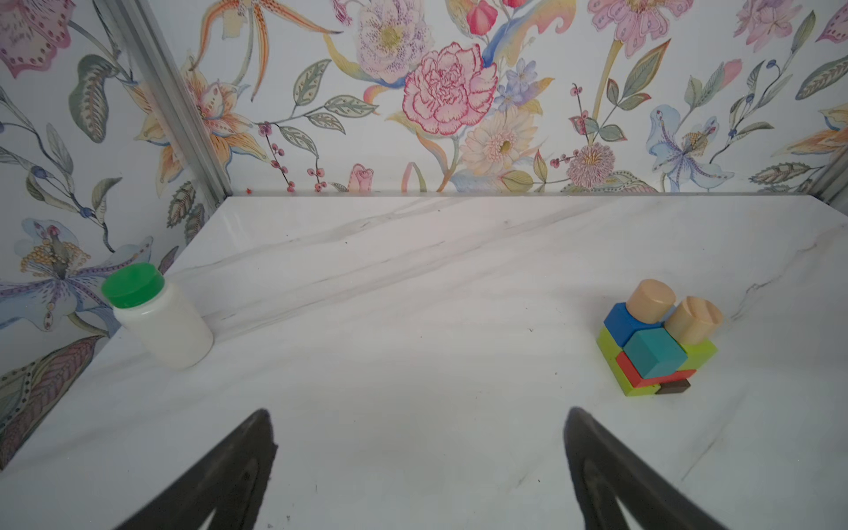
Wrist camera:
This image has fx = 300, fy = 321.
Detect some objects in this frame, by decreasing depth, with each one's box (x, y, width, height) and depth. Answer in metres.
colorful toy block: [596, 326, 27, 34]; 0.317 m
colorful toy block: [604, 303, 58, 45]; 0.298 m
colorful toy block: [607, 360, 53, 37]; 0.295 m
colorful toy block: [655, 379, 36, 15]; 0.292 m
colorful toy block: [616, 352, 80, 36]; 0.287 m
colorful toy block: [678, 339, 40, 32]; 0.268 m
white bottle: [102, 263, 111, 106]; 0.267 m
colorful toy block: [624, 328, 63, 51]; 0.266 m

